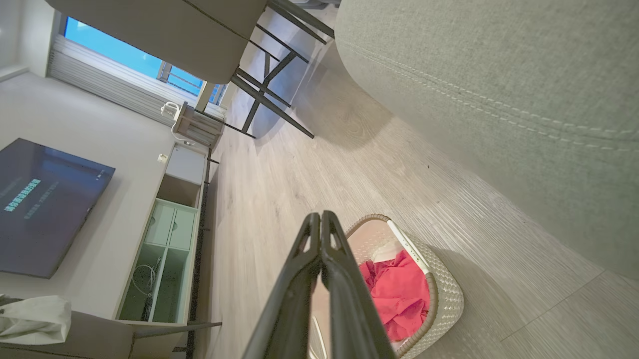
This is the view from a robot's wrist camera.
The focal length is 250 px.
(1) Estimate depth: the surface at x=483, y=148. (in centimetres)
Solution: 22.2 centimetres
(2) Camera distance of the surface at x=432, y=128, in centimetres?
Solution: 29.8 centimetres
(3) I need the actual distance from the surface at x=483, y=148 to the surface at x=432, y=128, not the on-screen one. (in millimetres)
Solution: 84 millimetres
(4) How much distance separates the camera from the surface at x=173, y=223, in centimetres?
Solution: 179.7 centimetres
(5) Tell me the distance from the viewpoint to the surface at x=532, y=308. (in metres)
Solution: 0.358 metres
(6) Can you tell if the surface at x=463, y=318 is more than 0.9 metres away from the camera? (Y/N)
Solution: N
